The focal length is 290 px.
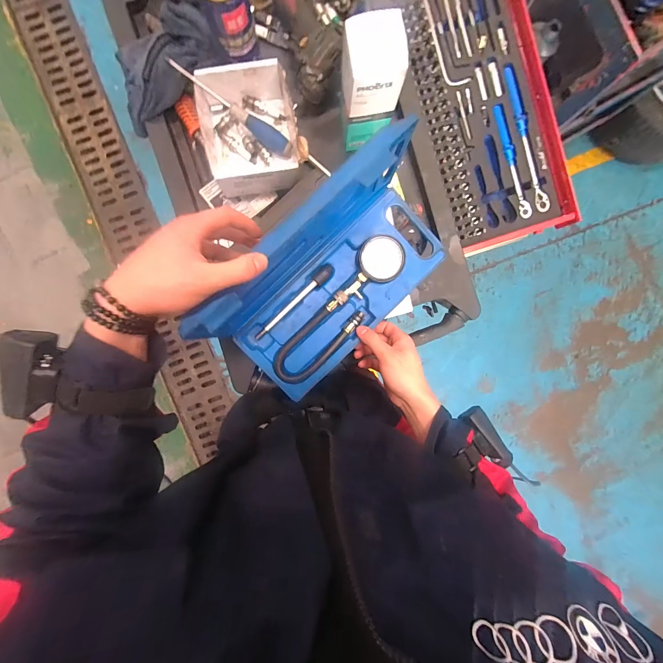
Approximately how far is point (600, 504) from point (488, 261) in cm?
142.7

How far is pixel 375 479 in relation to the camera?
0.28 metres

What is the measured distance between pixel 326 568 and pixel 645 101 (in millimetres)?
2171

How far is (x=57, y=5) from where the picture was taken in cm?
135.7

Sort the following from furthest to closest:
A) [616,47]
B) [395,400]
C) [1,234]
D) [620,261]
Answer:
[620,261], [1,234], [616,47], [395,400]

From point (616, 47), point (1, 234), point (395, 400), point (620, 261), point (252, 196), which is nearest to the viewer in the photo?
point (395, 400)

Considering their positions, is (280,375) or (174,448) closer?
(280,375)

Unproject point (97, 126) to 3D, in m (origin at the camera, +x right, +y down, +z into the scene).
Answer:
(-1.092, -0.958, 1.365)

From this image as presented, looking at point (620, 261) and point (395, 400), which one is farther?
point (620, 261)

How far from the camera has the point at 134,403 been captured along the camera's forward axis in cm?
27.8

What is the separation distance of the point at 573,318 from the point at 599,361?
0.28 m

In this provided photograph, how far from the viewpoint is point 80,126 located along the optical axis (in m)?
1.36

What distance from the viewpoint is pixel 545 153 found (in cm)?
59.9

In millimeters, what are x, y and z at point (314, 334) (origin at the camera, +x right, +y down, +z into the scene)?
(-26, 5, 435)

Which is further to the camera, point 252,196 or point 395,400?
point 252,196

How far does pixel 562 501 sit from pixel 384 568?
2.00 m

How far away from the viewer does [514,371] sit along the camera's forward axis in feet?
5.02

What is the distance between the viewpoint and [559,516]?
159.1cm

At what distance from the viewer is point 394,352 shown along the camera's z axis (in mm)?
403

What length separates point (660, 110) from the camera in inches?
51.84

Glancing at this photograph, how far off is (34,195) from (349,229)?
69.89 inches

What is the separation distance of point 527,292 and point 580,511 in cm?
120.8

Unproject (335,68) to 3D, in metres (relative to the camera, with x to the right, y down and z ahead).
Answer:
(0.007, -0.413, 0.459)
